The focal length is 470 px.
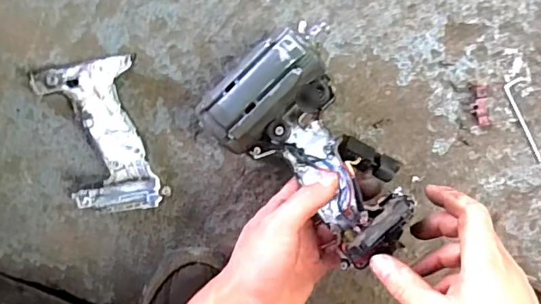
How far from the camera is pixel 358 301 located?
507 millimetres

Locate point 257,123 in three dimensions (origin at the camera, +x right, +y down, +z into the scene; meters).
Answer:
(-0.011, -0.024, 0.408)

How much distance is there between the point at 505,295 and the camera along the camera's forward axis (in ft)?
1.01

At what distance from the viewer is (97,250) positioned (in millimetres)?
496

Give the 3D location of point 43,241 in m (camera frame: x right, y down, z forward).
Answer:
(-0.237, 0.094, 0.494)

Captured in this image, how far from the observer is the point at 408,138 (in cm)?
47.3

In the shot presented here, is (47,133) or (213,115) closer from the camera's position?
(213,115)

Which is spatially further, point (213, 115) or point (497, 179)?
point (497, 179)

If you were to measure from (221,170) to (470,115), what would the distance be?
10.00 inches

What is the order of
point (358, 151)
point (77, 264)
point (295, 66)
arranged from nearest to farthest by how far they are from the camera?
point (295, 66) → point (358, 151) → point (77, 264)

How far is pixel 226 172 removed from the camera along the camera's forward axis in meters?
0.48

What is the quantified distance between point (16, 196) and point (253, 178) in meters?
0.24

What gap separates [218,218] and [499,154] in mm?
292

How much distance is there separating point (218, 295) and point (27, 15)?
1.062 feet

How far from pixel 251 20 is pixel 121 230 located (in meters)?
0.25

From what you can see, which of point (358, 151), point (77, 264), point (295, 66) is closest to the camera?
point (295, 66)

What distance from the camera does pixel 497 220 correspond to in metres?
0.48

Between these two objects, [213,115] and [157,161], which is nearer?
[213,115]

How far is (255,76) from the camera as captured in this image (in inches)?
15.65

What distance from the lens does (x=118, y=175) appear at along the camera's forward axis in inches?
18.01

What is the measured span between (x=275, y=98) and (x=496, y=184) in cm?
25.1

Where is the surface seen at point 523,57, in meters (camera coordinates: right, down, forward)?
(0.246, -0.092, 0.461)

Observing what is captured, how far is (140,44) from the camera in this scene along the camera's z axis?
46.0 centimetres
